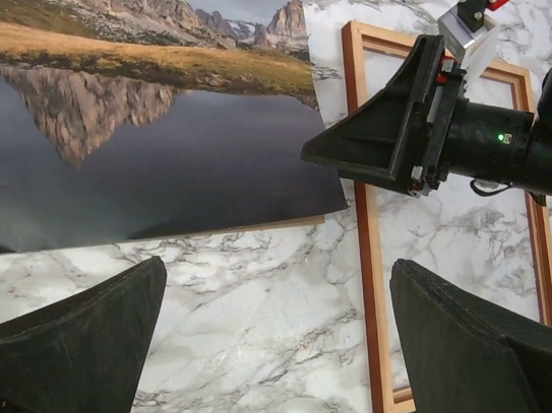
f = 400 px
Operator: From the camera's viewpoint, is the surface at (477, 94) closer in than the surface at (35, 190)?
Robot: No
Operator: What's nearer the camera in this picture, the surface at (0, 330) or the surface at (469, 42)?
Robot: The surface at (0, 330)
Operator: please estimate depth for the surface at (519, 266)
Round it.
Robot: Approx. 0.54 m
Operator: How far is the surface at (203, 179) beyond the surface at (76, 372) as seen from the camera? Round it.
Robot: Approx. 0.27 m
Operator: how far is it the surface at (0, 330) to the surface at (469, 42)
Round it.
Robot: Approx. 0.33 m
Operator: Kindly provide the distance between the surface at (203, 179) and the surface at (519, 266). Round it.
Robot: Approx. 0.46 m
